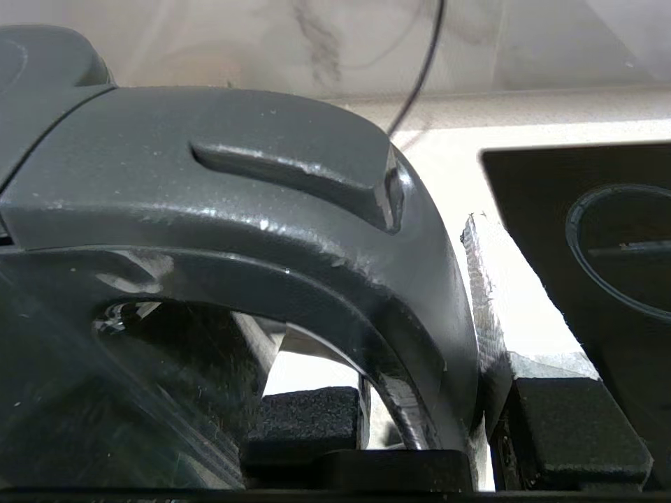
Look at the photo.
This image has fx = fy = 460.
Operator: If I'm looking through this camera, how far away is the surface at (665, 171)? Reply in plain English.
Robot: About 541 mm from the camera.
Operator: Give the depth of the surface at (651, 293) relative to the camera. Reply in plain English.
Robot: I'd estimate 425 mm.
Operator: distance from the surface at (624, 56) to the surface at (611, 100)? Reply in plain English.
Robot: Straight line: 59 mm.
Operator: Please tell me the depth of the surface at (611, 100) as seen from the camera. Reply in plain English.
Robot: 570 mm from the camera.
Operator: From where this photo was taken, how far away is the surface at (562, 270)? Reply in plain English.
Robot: Looks like 454 mm.
